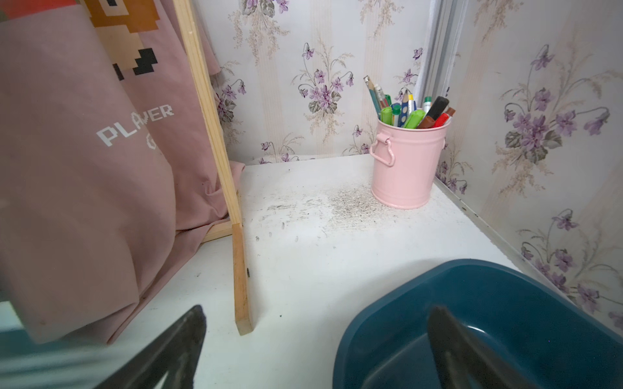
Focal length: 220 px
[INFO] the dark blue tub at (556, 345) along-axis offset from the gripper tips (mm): 29
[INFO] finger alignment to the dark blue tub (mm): right: 165; down: 65
